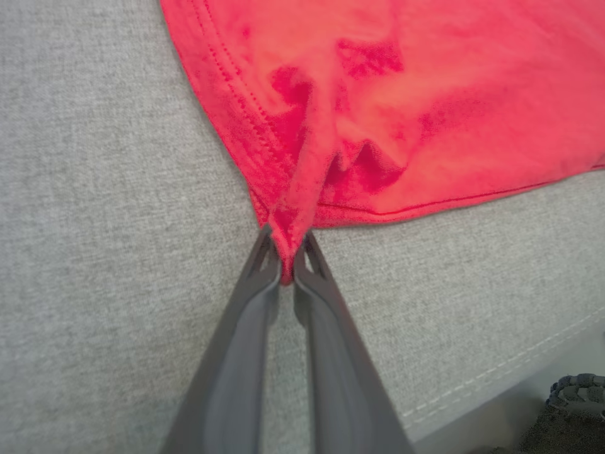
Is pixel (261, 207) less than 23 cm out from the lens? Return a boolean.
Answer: true
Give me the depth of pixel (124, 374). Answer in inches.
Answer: 3.2 in
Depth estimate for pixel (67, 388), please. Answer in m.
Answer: 0.076 m
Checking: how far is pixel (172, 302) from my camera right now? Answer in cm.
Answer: 8.9 cm
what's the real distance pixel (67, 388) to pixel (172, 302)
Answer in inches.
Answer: 1.3 in
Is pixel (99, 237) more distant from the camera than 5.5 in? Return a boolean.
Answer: false
